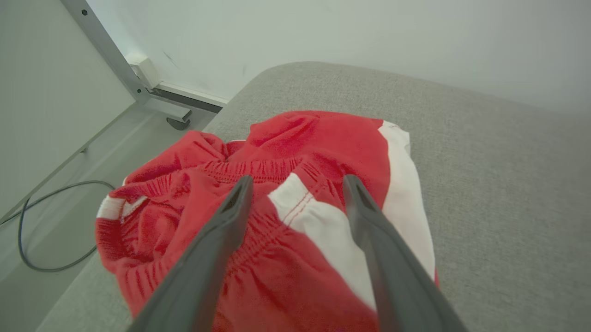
Which one is closer to the lens, point (380, 23) or point (107, 38), in this image?
(1) point (380, 23) (2) point (107, 38)
(1)
please estimate depth for point (131, 36)
(1) 15 cm (2) 56 cm (3) 8 cm (4) 29 cm
(2)
Which sits in front relative to the camera, point (250, 63) or point (434, 56)?
(1) point (434, 56) (2) point (250, 63)
(1)
I want to know how far point (442, 45) is from the camera.
(1) 70 cm (2) 15 cm (3) 7 cm (4) 33 cm
(4)
How far from the camera would you say point (240, 58) is?
(1) 27 cm (2) 48 cm
(2)
How much distance lies between point (250, 63) and point (434, 56), point to point?
(1) 75 cm (2) 16 cm (3) 35 cm (4) 159 cm
(3)
